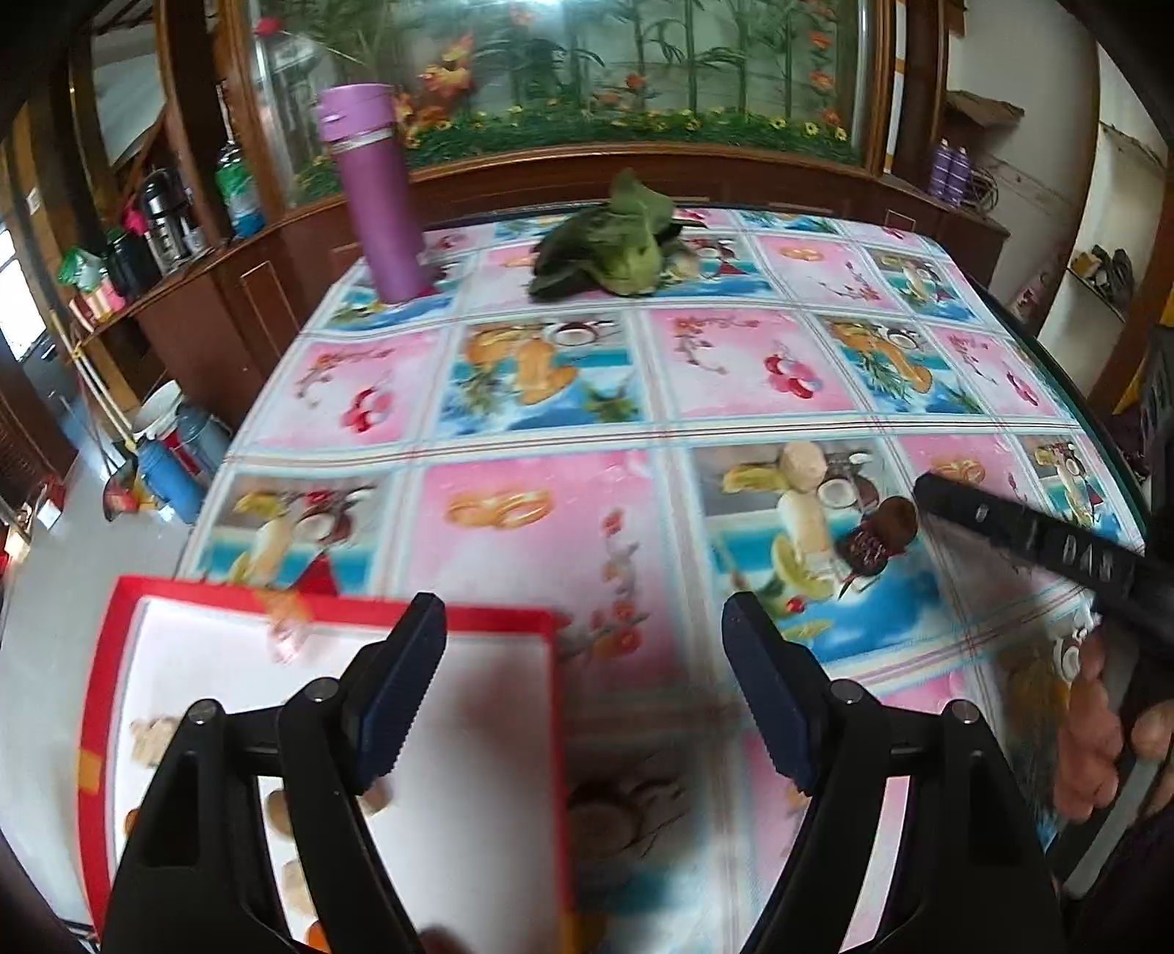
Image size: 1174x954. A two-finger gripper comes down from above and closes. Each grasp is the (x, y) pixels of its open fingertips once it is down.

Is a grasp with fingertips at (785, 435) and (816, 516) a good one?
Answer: Yes

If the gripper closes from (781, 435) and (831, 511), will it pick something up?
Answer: Yes

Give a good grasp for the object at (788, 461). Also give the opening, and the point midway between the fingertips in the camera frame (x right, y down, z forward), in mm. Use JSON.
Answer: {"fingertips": [[761, 453], [836, 492]], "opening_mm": 47, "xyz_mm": [116, -6, 221]}

